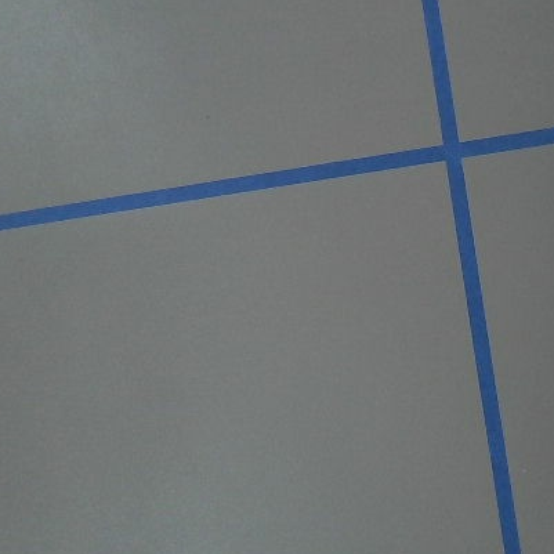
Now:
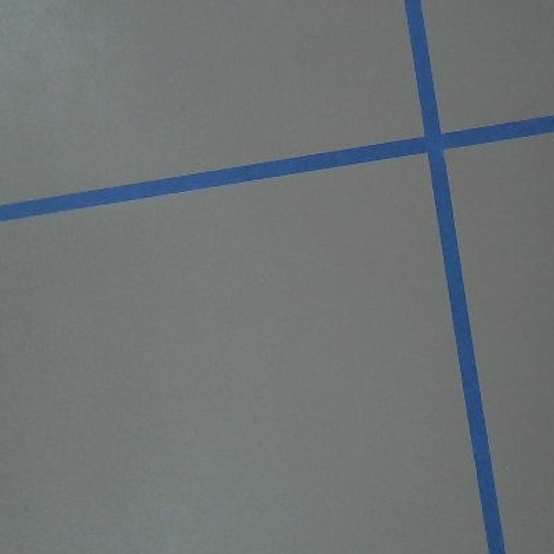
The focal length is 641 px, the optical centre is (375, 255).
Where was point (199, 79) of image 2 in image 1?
[224, 88]
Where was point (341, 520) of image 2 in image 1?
[359, 520]
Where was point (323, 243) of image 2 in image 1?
[343, 249]
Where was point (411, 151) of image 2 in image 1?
[429, 159]
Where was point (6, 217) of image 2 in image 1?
[35, 222]
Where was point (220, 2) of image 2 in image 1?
[244, 13]
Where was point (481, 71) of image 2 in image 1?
[499, 81]
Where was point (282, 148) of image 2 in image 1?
[304, 156]
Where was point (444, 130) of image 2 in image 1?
[462, 139]
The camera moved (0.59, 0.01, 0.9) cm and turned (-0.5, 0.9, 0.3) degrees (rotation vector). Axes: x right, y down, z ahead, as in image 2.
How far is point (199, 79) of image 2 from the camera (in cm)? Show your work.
Match in image 1: (224, 88)
Lens distortion: small
Corrected for the turn = (224, 88) rotated by (0.5, -0.9, -0.3) degrees = (212, 82)
Parallax in x = 212 - 199 = 13 px
Pixels from centre = 212 - 375 = -163 px
Depth = (focal length * move right - pixels from centre * move ahead) / parallax = (641 * 0.59 - (-163) * 0.9) / 13 = (378.19 - (-146.7)) / 13 = 524.89 / 13 = 40.4 cm
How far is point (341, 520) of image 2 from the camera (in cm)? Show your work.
Match in image 1: (359, 520)
Lens distortion: small
Corrected for the turn = (359, 520) rotated by (0.5, -0.9, -0.3) degrees = (350, 514)
Parallax in x = 350 - 341 = 9 px, too small to triangulate
Estimated depth: about 40.2 cm
